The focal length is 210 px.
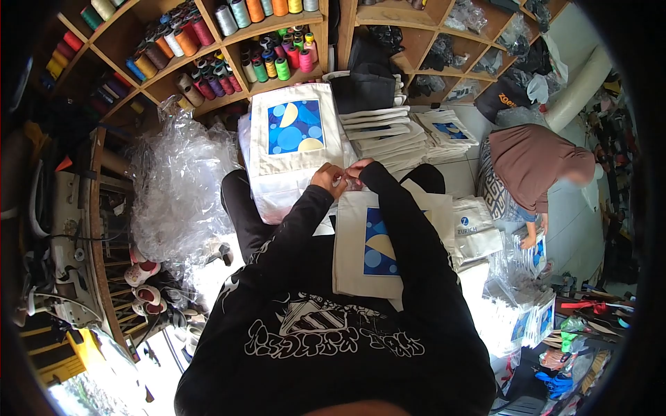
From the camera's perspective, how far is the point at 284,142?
1.819 feet

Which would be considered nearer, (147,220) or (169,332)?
(147,220)

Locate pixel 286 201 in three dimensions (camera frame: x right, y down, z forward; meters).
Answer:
(-0.092, -0.023, 0.560)

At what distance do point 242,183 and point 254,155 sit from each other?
0.271 ft

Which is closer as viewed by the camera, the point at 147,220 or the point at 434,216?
the point at 434,216

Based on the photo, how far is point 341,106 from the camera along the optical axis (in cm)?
73.7

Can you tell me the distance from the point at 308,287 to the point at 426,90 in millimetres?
1330

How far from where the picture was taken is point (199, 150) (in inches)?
26.90

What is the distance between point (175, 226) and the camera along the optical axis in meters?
0.69

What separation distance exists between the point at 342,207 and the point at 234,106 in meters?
0.92

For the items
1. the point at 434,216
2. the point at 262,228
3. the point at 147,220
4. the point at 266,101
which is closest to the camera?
the point at 434,216

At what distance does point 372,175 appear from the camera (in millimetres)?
474

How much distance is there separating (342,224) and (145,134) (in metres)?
0.85

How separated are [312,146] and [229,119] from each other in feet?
2.43

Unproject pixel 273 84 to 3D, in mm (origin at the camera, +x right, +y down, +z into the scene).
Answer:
(-195, -521, 759)

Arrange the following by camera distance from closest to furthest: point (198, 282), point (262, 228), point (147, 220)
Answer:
1. point (262, 228)
2. point (147, 220)
3. point (198, 282)

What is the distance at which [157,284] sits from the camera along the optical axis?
2.686ft

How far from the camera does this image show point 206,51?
1.491 ft

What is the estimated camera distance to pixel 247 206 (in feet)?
1.75

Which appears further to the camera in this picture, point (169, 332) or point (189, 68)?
point (169, 332)

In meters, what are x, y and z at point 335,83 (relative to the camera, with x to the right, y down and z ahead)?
(0.057, -0.498, 0.731)

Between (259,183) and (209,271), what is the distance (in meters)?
0.76

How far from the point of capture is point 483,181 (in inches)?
37.07
